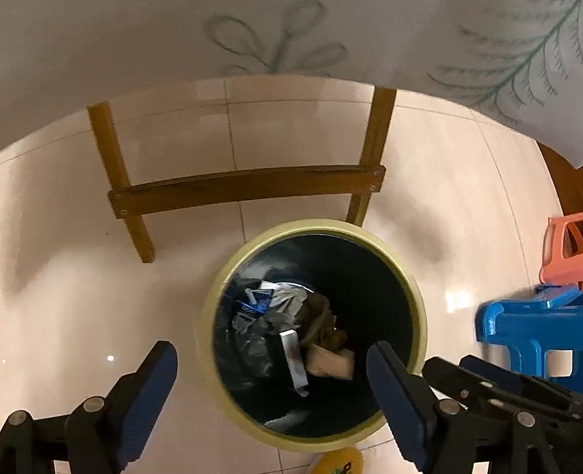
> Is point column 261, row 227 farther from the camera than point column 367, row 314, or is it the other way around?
point column 261, row 227
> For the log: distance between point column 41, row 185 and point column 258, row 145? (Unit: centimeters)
around 51.2 centimetres
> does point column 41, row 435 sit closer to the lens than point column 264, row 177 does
yes
